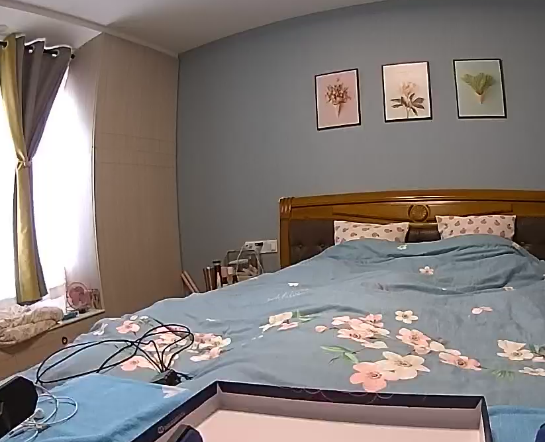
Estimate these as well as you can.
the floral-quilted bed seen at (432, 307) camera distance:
106 centimeters
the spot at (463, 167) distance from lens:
220 centimeters
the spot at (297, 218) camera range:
262 centimeters
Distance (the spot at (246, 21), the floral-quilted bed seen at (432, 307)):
254 centimeters
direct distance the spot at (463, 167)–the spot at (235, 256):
164 centimeters
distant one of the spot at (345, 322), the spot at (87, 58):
the spot at (87, 58)
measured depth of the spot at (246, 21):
278 centimeters
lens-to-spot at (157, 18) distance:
255 centimeters
